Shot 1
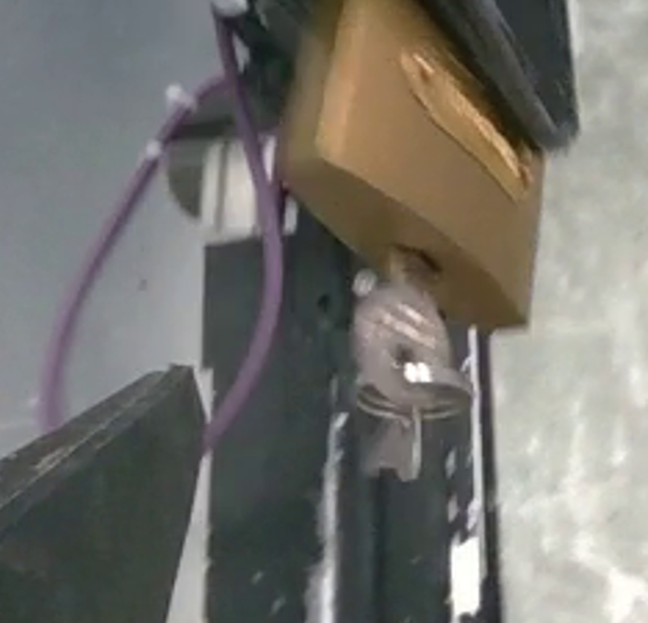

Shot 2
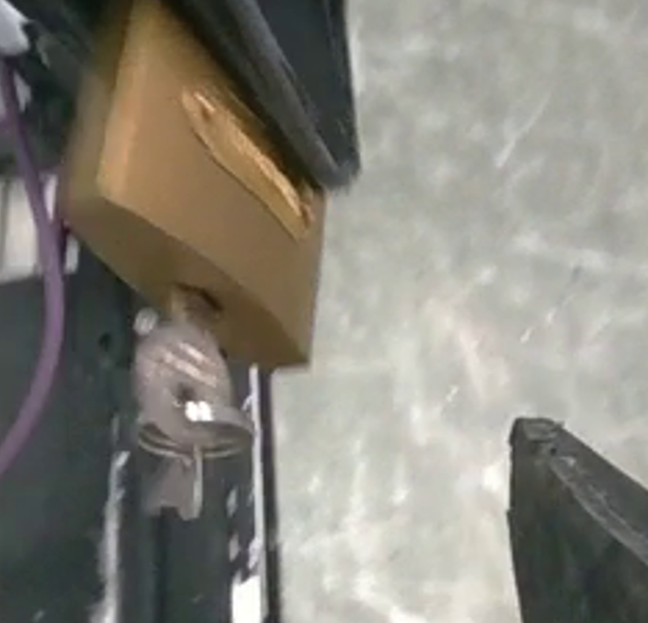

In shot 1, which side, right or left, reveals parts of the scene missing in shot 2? Left.
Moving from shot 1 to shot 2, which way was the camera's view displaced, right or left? Right.
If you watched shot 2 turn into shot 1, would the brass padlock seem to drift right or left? Right.
